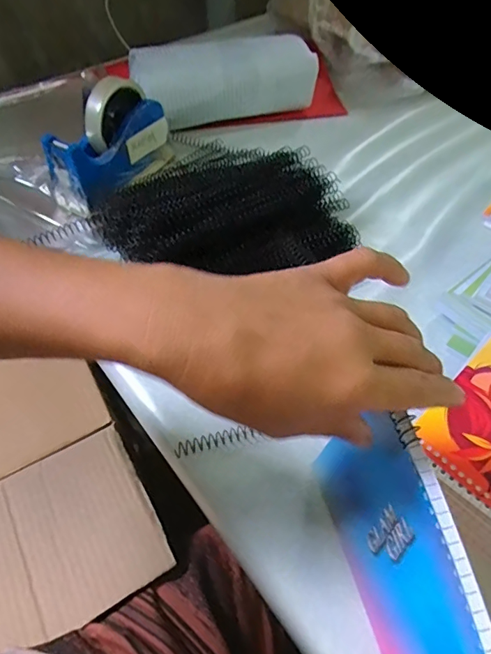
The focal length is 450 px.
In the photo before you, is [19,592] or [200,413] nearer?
[200,413]

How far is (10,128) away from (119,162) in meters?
0.343

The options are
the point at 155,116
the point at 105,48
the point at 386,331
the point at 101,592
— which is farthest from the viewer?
the point at 105,48

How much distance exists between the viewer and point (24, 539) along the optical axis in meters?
0.447

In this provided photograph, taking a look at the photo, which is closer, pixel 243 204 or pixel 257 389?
pixel 257 389

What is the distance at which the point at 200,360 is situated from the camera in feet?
0.578

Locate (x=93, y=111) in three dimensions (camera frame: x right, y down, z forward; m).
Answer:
(-0.169, -0.239, 0.506)

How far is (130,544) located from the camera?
0.437 meters

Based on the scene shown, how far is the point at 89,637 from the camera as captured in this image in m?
0.380

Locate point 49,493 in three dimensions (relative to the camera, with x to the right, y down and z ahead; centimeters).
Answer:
(-20.4, 17.3, 47.4)

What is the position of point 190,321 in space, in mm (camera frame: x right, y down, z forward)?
(-21, -2, 176)

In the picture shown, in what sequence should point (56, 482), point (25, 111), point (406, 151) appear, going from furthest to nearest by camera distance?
point (25, 111)
point (406, 151)
point (56, 482)

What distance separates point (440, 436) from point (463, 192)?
0.390 metres

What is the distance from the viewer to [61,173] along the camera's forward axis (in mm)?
511

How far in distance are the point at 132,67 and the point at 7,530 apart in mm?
581

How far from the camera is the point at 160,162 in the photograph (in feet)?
1.927

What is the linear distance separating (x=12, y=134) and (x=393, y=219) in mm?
637

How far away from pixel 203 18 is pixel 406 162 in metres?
0.655

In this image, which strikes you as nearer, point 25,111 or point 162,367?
point 162,367

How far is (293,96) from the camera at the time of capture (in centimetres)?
65.2

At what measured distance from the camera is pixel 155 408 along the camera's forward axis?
387 millimetres

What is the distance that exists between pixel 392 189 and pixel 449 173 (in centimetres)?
8.8

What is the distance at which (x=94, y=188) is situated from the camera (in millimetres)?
527
